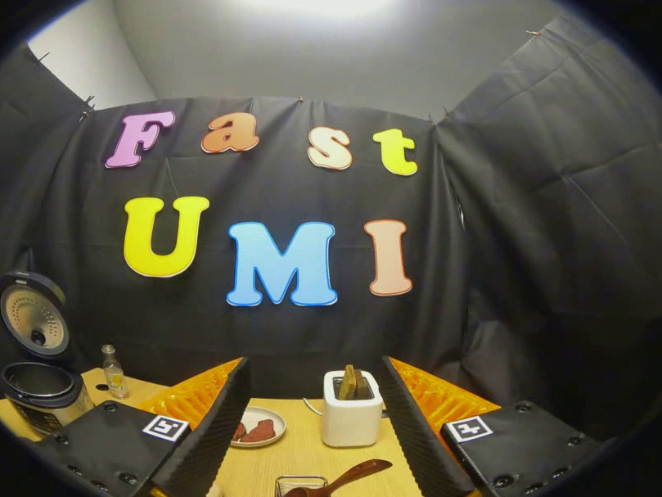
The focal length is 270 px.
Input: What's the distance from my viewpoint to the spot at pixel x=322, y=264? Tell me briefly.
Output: Seen from the camera, the spot at pixel x=322, y=264 lies at a depth of 0.869 m.
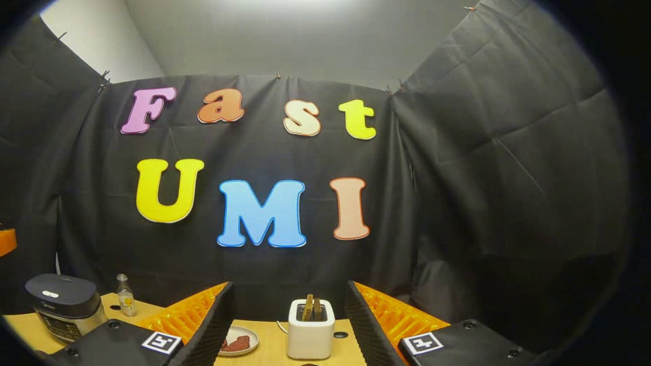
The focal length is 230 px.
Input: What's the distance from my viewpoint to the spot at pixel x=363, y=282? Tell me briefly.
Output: Seen from the camera, the spot at pixel x=363, y=282 lies at a depth of 0.876 m.
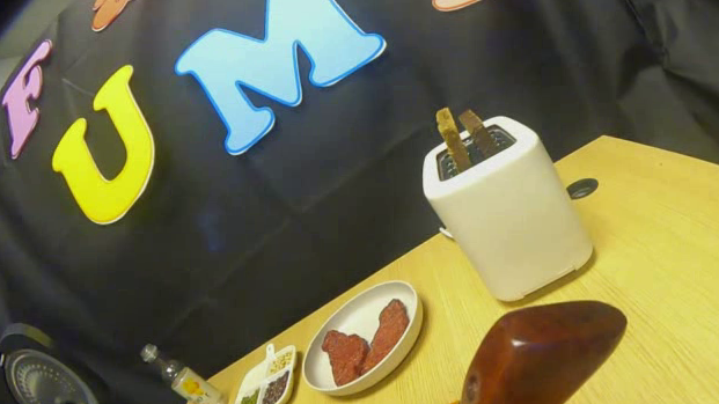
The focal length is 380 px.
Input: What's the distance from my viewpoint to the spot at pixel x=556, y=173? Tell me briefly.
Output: Seen from the camera, the spot at pixel x=556, y=173 lies at a depth of 0.291 m.
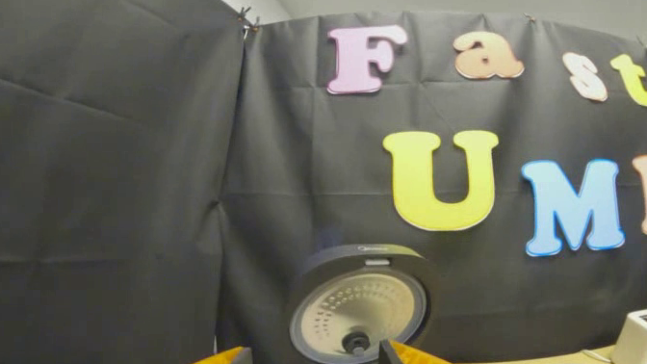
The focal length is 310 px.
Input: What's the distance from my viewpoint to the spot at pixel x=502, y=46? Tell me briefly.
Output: Seen from the camera, the spot at pixel x=502, y=46 lies at a depth of 0.925 m.
